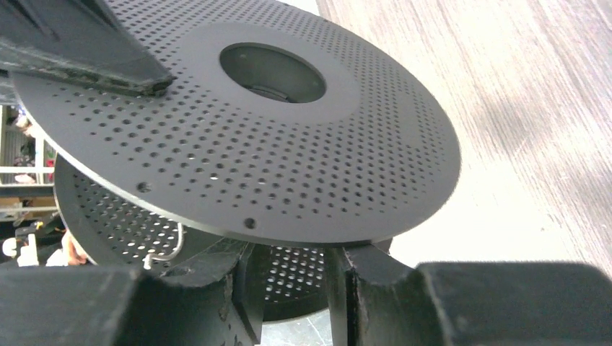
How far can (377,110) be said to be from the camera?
14.8cm

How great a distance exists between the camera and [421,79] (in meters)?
0.360

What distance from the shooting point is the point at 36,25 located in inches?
3.91

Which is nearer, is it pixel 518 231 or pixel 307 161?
pixel 307 161

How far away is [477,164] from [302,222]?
0.280 m

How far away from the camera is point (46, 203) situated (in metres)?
3.121

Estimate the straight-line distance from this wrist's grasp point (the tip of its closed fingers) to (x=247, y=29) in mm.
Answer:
99

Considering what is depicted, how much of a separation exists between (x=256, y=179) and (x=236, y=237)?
0.068 ft

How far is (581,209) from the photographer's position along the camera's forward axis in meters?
0.248

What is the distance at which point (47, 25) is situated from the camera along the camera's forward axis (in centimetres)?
10.0

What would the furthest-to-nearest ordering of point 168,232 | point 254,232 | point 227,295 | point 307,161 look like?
point 168,232 > point 307,161 > point 254,232 > point 227,295

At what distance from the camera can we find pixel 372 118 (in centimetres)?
14.3

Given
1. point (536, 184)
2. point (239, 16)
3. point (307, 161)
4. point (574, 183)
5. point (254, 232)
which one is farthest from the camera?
point (536, 184)

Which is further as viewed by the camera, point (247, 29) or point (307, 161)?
point (247, 29)

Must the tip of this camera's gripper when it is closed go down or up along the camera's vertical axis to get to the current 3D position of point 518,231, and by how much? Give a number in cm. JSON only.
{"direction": "down", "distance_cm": 3.2}

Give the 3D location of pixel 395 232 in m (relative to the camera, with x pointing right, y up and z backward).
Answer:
(0.031, -0.018, -0.103)

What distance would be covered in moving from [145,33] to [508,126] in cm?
30.4

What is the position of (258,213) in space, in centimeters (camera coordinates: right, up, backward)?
(-1.3, -1.0, -9.1)

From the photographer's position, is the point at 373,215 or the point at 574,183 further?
the point at 574,183

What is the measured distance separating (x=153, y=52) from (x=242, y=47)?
0.043 meters

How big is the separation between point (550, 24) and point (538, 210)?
0.526ft

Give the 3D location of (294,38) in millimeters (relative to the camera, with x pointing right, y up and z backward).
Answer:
(-4, 75, -169)

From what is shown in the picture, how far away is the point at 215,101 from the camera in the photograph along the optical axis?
0.380 feet

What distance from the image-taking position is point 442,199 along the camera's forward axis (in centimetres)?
12.2

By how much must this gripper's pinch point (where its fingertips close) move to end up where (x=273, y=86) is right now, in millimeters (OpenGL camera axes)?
(-12, 64, -11)

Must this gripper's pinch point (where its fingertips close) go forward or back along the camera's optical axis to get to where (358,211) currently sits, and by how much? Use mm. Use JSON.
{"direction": "back", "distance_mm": 46}

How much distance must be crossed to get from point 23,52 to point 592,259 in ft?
1.187
